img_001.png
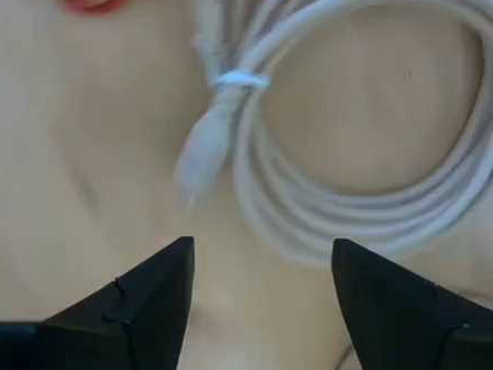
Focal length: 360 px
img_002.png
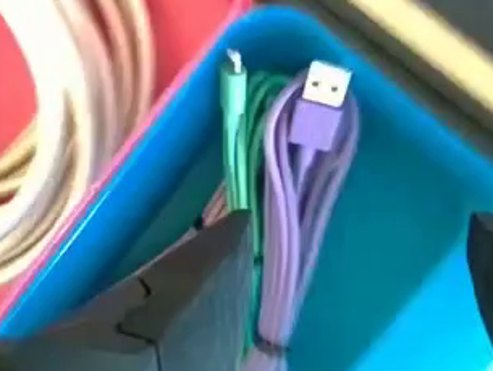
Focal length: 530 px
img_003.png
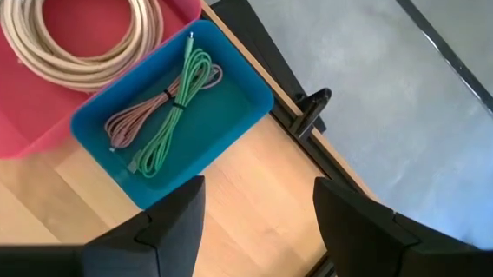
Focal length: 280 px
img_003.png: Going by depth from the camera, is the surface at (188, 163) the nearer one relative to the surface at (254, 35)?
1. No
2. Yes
2.

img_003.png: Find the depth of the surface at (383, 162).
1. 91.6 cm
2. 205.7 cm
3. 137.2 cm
3.

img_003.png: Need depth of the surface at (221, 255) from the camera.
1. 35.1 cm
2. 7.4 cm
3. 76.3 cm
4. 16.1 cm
1.

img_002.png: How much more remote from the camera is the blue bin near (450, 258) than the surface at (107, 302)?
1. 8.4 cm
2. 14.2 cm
2.

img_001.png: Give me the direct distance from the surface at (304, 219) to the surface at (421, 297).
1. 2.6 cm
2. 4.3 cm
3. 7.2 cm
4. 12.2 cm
4.

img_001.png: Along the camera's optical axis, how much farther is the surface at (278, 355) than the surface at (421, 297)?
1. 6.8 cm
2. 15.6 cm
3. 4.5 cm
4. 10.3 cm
2.

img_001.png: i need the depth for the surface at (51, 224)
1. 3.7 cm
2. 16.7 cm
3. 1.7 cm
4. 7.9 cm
2.

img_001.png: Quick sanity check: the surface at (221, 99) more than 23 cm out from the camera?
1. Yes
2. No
2.

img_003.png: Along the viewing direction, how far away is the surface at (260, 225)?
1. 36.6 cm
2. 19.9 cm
1.

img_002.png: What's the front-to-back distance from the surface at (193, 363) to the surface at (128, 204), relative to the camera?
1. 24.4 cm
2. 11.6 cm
2.

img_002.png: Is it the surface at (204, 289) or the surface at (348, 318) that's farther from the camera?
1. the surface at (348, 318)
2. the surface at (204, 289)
1.

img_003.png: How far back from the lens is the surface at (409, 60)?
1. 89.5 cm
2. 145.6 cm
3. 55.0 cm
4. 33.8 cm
2.

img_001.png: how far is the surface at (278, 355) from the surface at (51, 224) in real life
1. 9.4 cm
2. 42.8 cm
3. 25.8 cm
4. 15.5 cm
4.

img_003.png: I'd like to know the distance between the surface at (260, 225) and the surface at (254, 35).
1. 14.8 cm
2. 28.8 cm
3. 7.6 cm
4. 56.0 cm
4.

